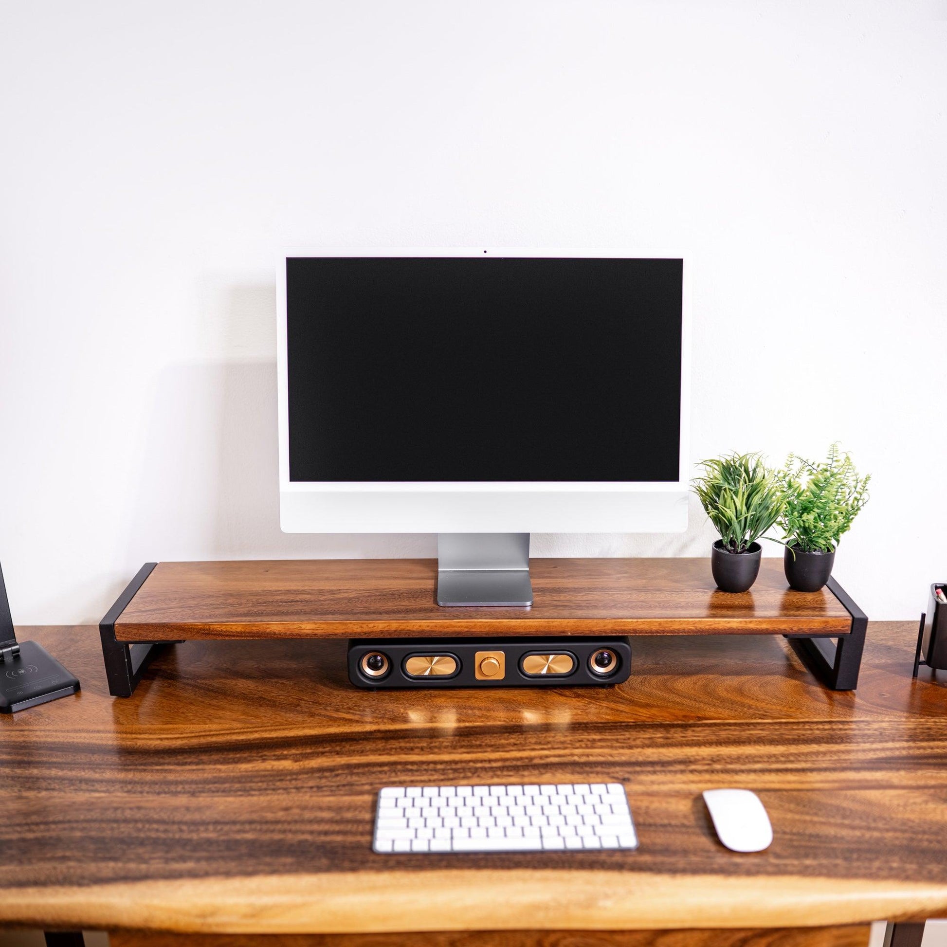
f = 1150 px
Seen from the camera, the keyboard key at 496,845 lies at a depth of 4.0 feet.
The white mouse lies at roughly 4.1 feet from the camera.
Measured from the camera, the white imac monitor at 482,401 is 5.0 feet away.
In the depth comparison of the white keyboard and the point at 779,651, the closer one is the white keyboard.
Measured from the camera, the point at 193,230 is 5.3 feet away.
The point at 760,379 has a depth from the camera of 5.6 feet.
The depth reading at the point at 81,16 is 5.1 feet.
